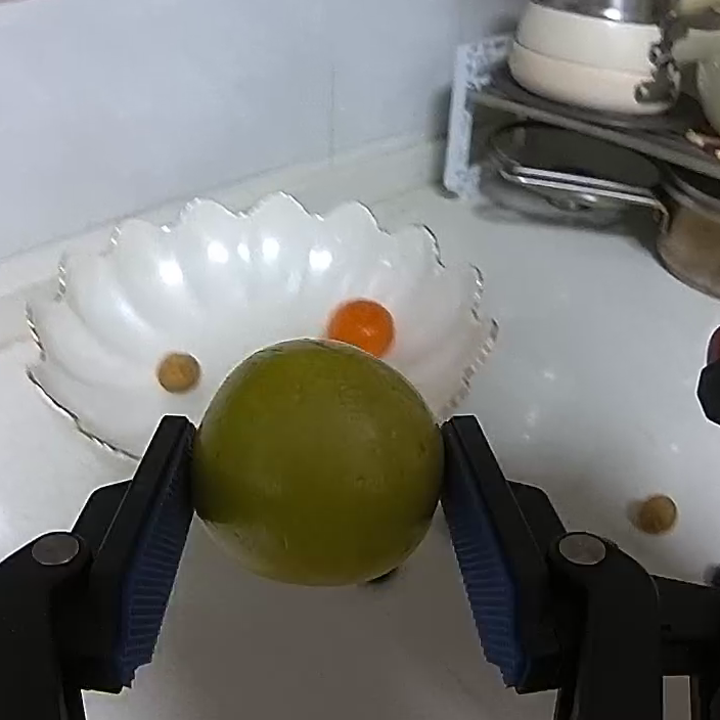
Q1. I'd like the distance from the camera to the white scalloped bowl at 141,290.
(a) 449 mm
(b) 962 mm
A1. a

Q2. Before I do anything, I need to know how wide the large green round fruit at 313,459 is.
(a) 88 mm
(b) 42 mm
(c) 182 mm
(d) 376 mm
A2. b

Q3. If I'm looking through this camera, how far away is the tan fruit at 654,511?
(a) 179 mm
(b) 292 mm
(c) 67 mm
(d) 109 mm
A3. b

